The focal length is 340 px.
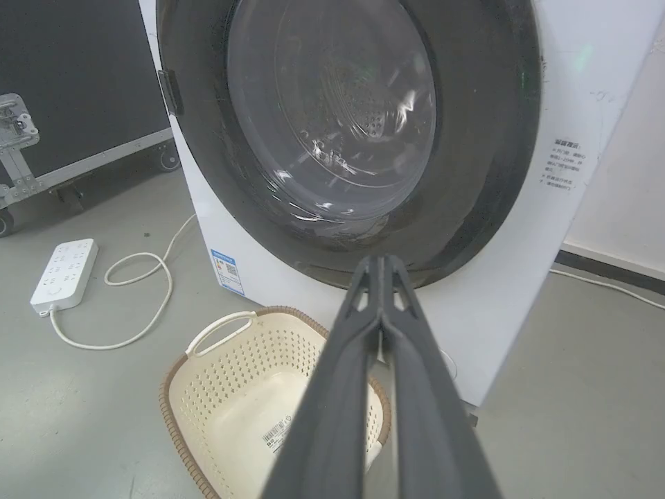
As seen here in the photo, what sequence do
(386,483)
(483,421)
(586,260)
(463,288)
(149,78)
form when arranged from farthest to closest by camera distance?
(149,78) > (586,260) > (483,421) > (386,483) > (463,288)

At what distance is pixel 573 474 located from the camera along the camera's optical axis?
0.495 metres

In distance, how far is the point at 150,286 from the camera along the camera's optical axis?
0.878 metres

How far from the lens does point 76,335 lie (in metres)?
0.764

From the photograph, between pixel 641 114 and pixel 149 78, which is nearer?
pixel 641 114

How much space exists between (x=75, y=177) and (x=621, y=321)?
1530mm

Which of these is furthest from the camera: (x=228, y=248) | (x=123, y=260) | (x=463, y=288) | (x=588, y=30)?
(x=123, y=260)

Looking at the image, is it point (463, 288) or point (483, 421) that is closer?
point (463, 288)

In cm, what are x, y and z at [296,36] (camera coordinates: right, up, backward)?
(-4.4, 26.0, -41.4)

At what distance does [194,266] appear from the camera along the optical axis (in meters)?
0.932

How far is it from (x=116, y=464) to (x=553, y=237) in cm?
70.7

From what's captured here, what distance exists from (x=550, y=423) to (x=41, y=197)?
1.646 metres

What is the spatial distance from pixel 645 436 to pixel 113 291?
1156 mm

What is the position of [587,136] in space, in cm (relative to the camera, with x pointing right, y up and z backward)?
(22.5, 10.1, -27.2)

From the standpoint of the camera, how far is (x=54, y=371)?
2.278 feet

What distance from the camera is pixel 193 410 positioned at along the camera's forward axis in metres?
0.548

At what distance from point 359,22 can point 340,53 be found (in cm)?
4.8

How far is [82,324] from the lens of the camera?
2.597 ft

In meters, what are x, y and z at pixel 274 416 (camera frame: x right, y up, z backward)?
(-0.099, -0.287, -0.597)

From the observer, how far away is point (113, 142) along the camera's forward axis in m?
1.124

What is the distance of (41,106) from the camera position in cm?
92.1

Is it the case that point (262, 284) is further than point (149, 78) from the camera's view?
No

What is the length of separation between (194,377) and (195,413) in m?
0.060
